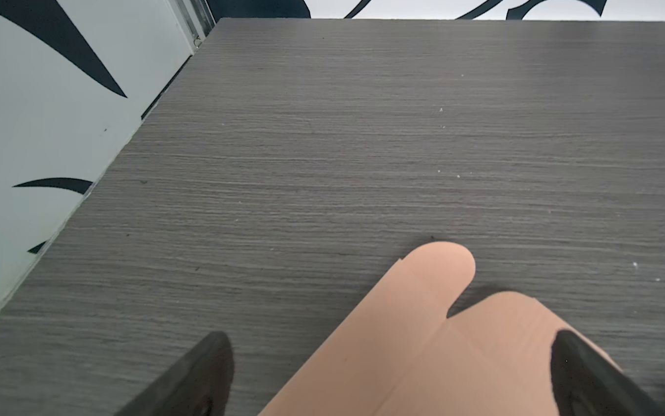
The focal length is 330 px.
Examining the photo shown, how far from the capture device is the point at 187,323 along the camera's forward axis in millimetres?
221

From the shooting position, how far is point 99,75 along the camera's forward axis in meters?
0.371

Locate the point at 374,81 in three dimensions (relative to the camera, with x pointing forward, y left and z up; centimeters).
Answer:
(32.1, -4.4, 12.1)

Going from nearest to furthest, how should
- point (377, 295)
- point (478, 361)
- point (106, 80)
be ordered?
1. point (478, 361)
2. point (377, 295)
3. point (106, 80)

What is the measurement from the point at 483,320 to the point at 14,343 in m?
0.271

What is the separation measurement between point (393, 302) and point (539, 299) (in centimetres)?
8.6

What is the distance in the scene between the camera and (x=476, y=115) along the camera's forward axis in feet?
0.892

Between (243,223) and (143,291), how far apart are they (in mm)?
68

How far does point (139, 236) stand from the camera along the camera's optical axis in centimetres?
26.4

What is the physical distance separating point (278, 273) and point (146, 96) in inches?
12.60

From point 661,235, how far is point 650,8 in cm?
34.0

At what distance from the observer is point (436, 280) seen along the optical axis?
197 mm

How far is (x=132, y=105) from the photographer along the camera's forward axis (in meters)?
0.411

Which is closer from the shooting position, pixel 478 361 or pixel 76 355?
pixel 478 361

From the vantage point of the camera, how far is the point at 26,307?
0.249m

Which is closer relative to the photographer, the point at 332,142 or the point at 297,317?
the point at 297,317

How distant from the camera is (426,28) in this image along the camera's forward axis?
1.185ft

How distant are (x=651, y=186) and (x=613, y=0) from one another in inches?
11.17

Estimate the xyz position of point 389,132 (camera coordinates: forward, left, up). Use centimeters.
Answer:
(27.8, -5.1, 6.2)

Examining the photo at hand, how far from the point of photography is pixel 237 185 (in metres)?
0.274

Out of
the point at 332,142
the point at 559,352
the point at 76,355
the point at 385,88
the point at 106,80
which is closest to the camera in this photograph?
the point at 559,352

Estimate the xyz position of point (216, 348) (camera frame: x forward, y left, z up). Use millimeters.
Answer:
(105, 31, -36)

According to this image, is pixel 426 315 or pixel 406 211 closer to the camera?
pixel 426 315
